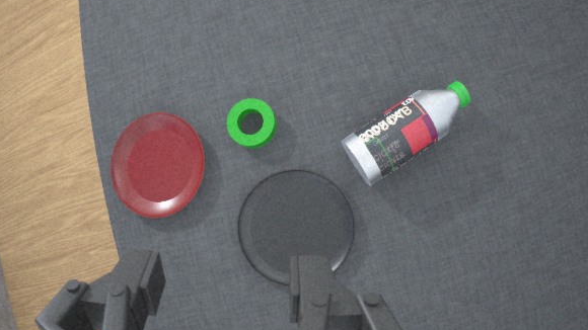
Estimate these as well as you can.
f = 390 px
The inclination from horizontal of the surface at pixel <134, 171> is 0 deg.
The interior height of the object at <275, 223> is 8 millimetres.
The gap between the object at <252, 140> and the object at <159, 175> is 37 millimetres.
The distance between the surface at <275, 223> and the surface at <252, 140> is 101 millimetres.
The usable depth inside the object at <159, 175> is 12 millimetres.
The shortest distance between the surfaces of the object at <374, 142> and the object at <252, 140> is 81 millimetres.
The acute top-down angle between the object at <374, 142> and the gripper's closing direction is 33 deg.
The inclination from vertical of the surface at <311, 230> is 90 deg.
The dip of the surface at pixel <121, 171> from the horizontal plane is 29 deg.
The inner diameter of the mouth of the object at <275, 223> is 136 millimetres.
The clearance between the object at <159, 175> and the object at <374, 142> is 165 millimetres.
